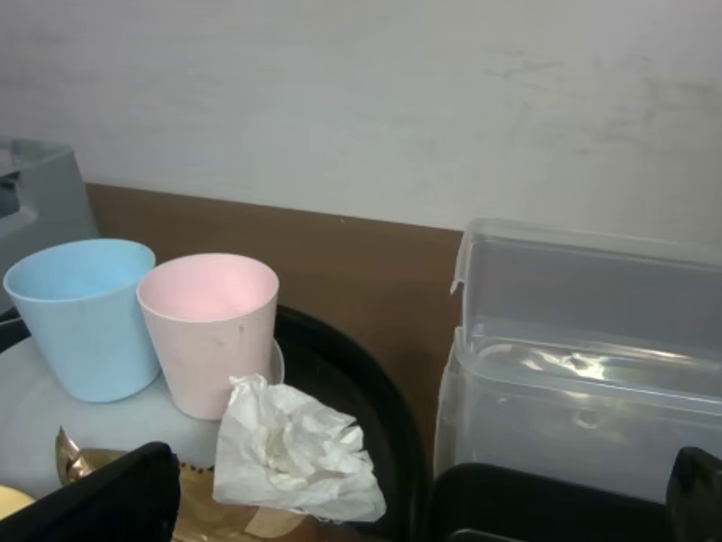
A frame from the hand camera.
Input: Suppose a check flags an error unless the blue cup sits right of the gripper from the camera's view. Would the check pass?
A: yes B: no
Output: B
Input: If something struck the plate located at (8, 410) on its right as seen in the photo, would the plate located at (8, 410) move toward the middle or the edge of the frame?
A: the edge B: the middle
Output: A
